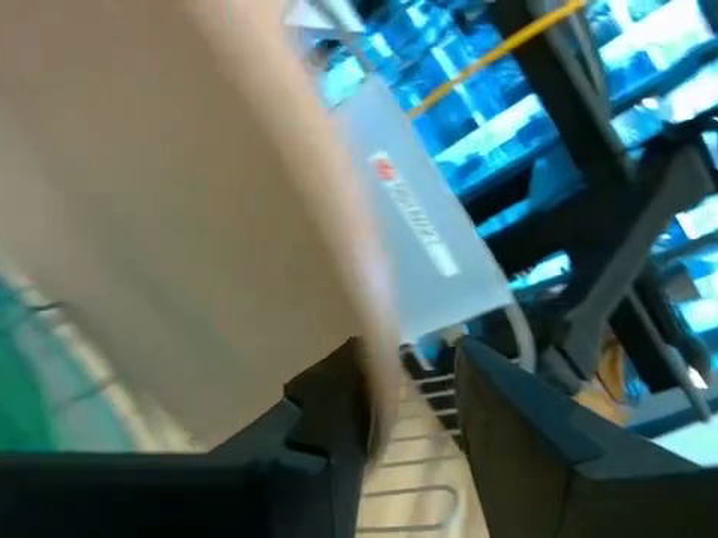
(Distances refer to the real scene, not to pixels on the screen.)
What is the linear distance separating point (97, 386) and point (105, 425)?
0.020 metres

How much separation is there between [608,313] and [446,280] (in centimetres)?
19.5

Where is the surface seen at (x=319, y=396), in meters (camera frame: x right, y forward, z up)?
(-0.006, 0.073, -0.019)

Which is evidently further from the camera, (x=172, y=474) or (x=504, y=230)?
(x=504, y=230)

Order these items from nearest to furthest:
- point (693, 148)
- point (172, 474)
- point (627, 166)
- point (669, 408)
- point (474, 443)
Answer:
1. point (172, 474)
2. point (474, 443)
3. point (693, 148)
4. point (627, 166)
5. point (669, 408)

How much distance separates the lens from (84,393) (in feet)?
0.771

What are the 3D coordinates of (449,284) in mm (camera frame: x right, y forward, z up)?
(67, 363, -12)

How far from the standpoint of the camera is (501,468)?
76mm

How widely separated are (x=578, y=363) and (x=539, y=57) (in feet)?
1.627

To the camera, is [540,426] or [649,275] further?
[649,275]

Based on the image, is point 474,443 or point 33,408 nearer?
point 474,443

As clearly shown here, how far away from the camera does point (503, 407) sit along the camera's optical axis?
0.246 feet

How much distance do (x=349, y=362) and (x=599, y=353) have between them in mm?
430

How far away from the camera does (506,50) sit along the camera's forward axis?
0.654m

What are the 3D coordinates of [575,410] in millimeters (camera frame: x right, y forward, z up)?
(31, 69, -20)

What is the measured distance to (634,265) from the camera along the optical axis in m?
0.471

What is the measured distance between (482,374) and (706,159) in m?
0.545

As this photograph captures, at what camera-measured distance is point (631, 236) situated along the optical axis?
1.538 ft

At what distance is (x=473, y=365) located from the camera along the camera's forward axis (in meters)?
0.089

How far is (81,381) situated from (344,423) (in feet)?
0.729

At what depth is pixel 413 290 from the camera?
1.228 feet

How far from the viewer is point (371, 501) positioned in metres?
0.355

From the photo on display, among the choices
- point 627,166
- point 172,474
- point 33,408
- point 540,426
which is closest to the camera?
point 172,474
